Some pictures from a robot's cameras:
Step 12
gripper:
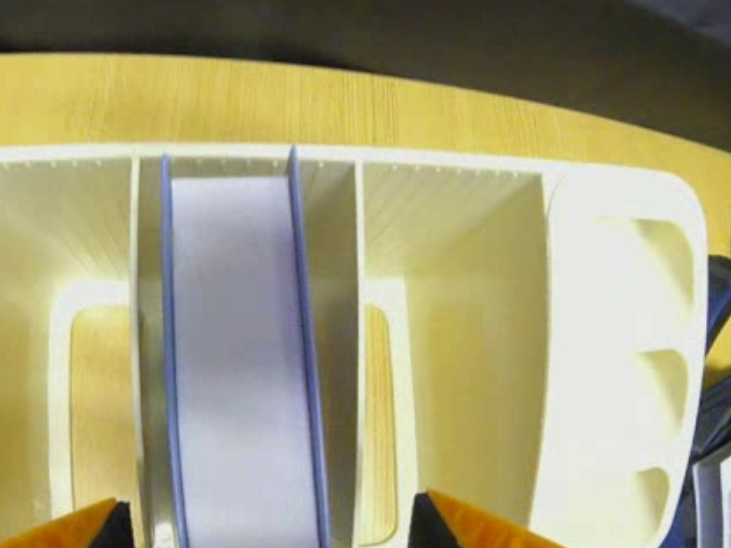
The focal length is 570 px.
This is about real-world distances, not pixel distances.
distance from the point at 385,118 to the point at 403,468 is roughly 0.281 meters
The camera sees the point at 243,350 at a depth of 0.135 meters.
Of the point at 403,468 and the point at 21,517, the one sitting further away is the point at 403,468.
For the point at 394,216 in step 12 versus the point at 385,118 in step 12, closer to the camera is the point at 394,216 in step 12.
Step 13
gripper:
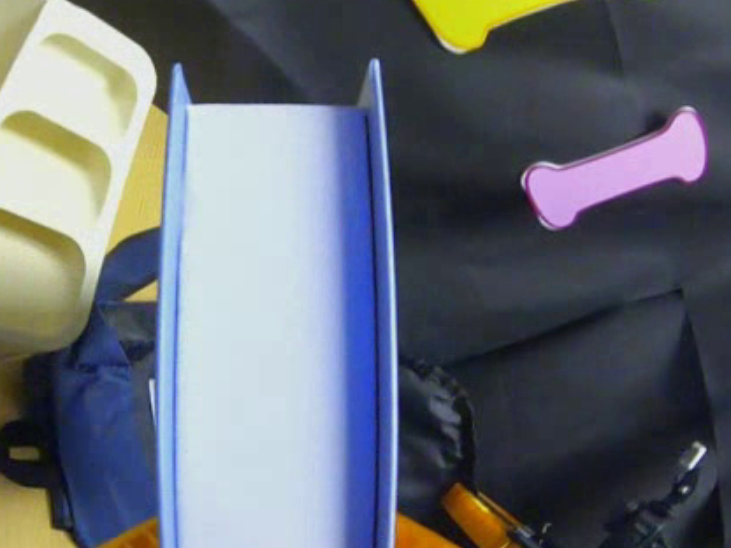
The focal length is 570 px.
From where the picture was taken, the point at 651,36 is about 0.521 meters away.
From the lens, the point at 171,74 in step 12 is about 0.367 meters away.
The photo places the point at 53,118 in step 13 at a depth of 0.269 meters.
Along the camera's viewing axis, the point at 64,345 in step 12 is 0.294 meters out.
